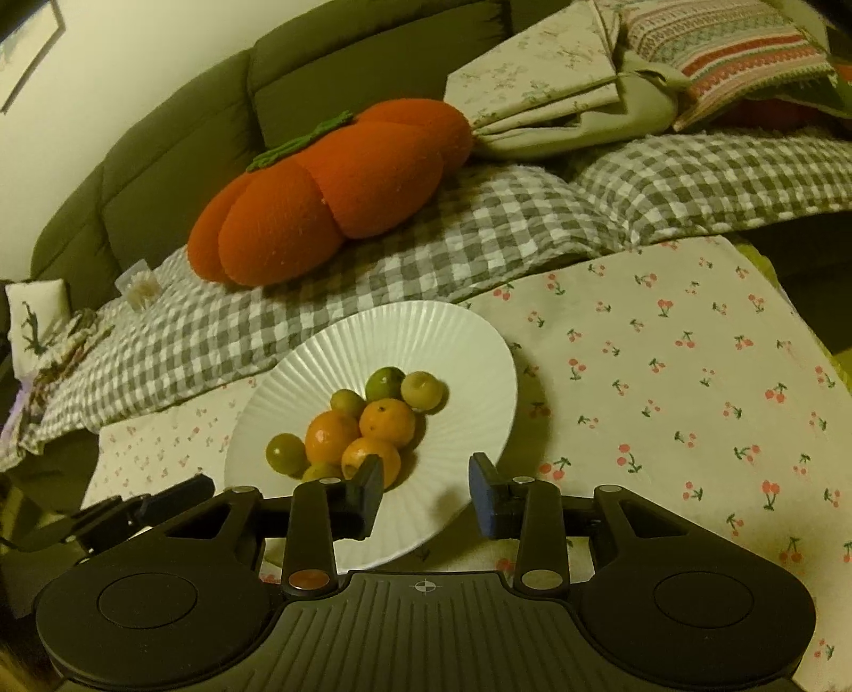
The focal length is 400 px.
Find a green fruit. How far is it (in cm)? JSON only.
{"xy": [383, 385], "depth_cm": 26.4}
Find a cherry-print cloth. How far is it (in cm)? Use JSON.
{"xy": [670, 378], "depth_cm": 21.9}
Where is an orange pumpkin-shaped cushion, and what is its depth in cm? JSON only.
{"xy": [279, 231], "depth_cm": 31.9}
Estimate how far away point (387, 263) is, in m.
0.359
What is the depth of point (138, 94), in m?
0.714
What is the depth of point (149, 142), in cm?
71.6
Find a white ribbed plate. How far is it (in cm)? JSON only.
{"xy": [442, 339], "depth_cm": 27.8}
